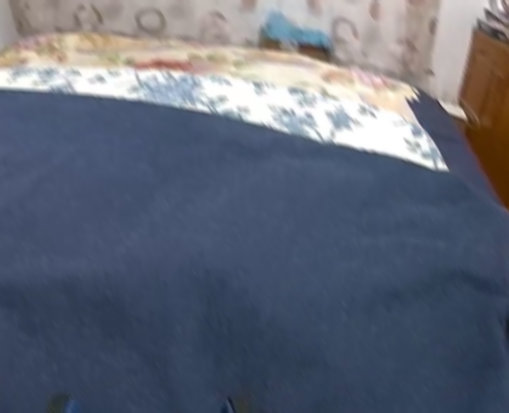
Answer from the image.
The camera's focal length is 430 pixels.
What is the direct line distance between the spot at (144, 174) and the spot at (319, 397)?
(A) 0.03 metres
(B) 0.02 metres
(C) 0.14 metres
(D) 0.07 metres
C
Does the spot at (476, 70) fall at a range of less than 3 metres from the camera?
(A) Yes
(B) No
A
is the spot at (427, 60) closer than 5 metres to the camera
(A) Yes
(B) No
A
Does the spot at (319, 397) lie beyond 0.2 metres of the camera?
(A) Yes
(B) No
B
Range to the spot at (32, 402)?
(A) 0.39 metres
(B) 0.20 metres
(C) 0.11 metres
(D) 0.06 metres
C
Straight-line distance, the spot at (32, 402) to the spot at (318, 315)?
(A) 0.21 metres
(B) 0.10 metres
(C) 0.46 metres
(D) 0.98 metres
B
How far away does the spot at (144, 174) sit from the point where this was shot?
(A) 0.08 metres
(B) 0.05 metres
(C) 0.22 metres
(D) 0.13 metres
C
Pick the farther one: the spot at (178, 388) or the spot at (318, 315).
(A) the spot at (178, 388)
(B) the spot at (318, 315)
B
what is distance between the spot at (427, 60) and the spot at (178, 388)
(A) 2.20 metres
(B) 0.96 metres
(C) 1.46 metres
A
